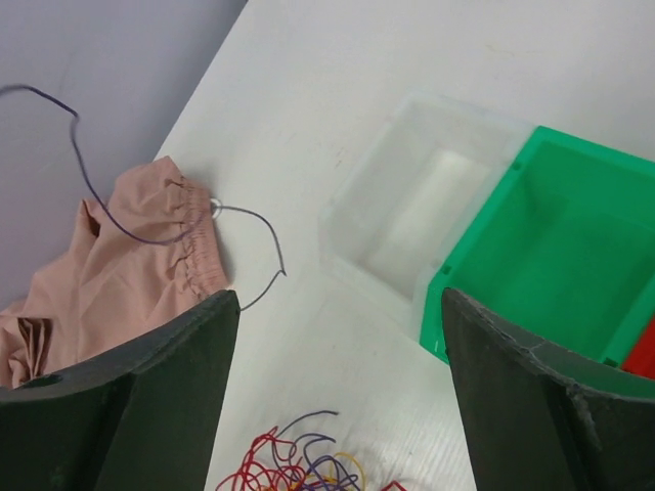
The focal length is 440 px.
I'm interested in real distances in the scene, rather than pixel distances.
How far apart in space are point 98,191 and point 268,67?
1.053 ft

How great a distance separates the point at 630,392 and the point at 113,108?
73.7cm

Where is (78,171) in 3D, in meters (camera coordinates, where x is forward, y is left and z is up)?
(0.654, 0.363, 0.108)

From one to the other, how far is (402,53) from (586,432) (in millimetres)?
517

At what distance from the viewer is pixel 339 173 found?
493 mm

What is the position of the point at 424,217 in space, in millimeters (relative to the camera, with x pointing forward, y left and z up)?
(419, -92, 27)

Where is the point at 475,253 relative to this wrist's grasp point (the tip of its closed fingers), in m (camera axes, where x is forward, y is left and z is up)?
(0.161, -0.102, 0.012)

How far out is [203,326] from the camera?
113 millimetres

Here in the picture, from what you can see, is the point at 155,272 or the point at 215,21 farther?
the point at 215,21

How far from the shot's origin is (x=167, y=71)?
0.705 meters

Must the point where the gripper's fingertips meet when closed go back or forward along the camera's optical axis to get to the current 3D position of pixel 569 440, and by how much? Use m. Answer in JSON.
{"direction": "back", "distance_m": 0.085}

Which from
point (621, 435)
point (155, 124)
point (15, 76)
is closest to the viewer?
point (621, 435)

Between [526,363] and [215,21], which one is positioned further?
[215,21]

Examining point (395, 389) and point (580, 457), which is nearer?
point (580, 457)

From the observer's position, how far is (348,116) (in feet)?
1.699

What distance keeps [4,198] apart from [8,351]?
207 mm

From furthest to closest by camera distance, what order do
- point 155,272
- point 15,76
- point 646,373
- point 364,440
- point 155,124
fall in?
point 155,124
point 15,76
point 155,272
point 364,440
point 646,373

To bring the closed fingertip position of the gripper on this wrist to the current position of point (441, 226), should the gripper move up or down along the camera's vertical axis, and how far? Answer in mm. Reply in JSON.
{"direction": "up", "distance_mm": 35}

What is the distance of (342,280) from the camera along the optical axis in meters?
0.407

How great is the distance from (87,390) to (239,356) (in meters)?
0.418

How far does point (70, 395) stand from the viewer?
62 millimetres

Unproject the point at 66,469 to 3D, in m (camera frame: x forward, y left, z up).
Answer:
(0.061, 0.036, -0.031)

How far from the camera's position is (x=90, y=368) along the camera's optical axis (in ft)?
0.273

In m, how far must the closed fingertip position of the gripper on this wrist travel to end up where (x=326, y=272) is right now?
0.304

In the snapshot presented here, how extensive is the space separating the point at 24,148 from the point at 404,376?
573mm

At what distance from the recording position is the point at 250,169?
1.872ft

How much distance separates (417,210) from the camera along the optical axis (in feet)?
1.394
